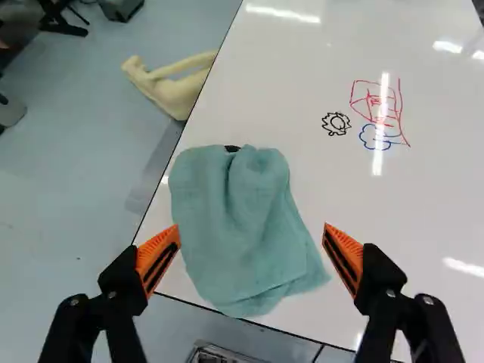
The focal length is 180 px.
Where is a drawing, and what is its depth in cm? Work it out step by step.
Position in the image: (335, 121)
Endpoints: (322, 125), (348, 122)
Size in the image = √((348 − 322)² + (125 − 122)²) = 26 px
True size ≈ 4.7 cm
Depth = focal length × true size / size in the image = 180 × 4.7 / 26 = 32.5 cm
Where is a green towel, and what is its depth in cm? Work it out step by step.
Position in the image: (251, 255)
Endpoints: (211, 146), (270, 308)
Size in the image = √((270 − 211)² + (308 − 146)²) = 172 px
True size ≈ 21.1 cm
Depth = focal length × true size / size in the image = 180 × 21.1 / 172 = 22.1 cm
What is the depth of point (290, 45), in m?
0.376
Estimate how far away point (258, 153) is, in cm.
23.9
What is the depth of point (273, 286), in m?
0.208
